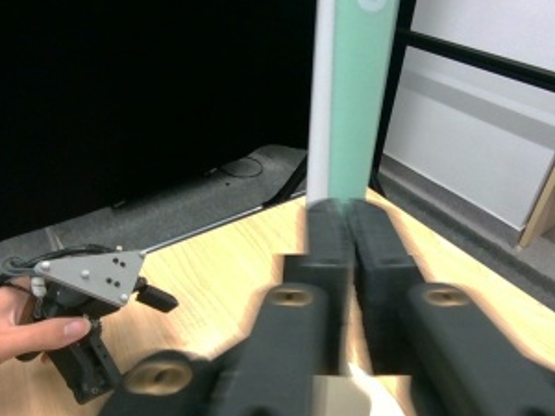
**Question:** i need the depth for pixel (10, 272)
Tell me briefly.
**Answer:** About 1.2 ft.

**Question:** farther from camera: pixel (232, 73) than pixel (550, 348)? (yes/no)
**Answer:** yes

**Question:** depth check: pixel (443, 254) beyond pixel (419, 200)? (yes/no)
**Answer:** no

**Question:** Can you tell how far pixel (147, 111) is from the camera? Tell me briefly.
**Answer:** Estimated at 4.9 ft.

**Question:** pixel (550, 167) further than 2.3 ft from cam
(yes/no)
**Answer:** yes

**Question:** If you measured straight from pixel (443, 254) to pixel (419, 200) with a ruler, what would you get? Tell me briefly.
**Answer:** ~3.9 ft

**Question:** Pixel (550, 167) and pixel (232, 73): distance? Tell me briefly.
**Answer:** Straight line: 3.9 ft.

